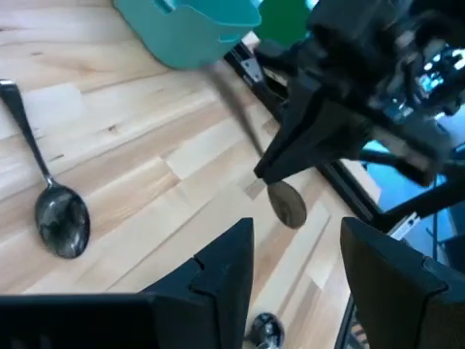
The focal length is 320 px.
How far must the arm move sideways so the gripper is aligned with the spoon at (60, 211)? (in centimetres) left: 20.4 cm
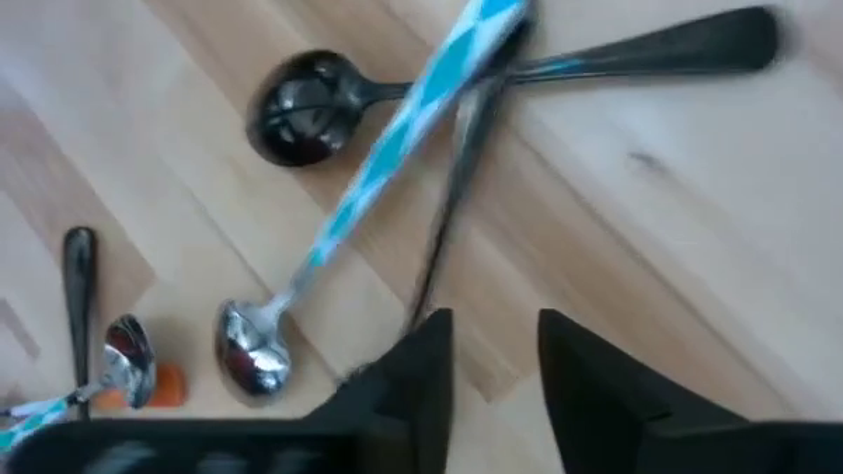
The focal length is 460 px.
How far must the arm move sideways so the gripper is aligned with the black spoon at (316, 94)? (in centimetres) left: 6.2 cm
